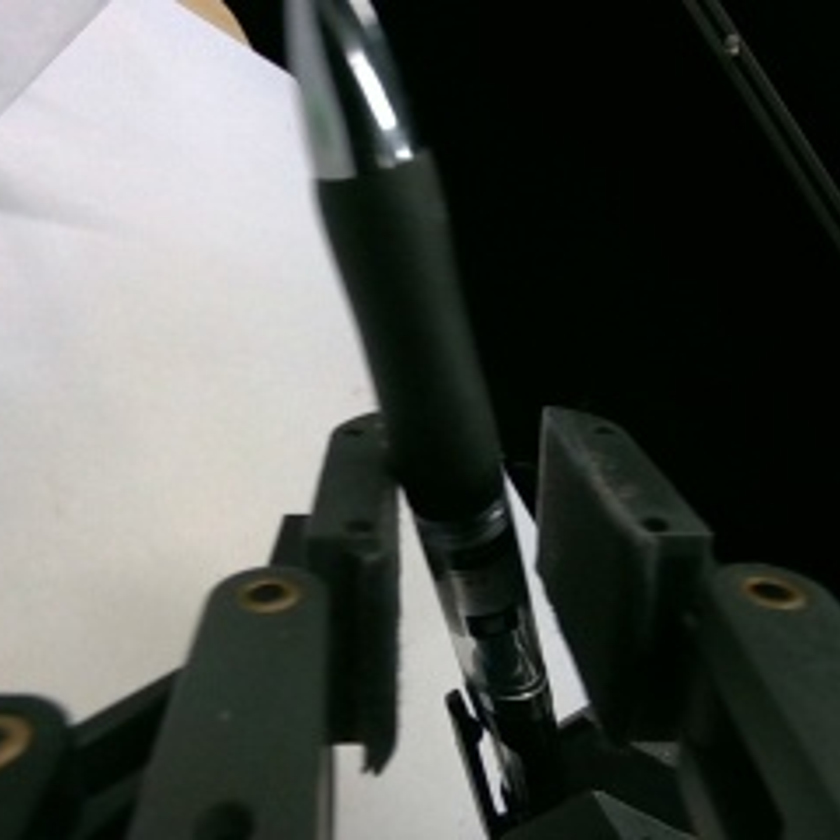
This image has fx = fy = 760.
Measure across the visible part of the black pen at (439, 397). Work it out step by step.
Real size ≈ 1.2 cm
Edges: (384, 412), (483, 387)
Apparent size = sqrt((483 - 384)^2 + (412 - 387)^2) = 102 px
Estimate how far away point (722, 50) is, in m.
0.975
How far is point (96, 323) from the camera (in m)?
0.265
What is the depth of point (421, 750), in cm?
30.0
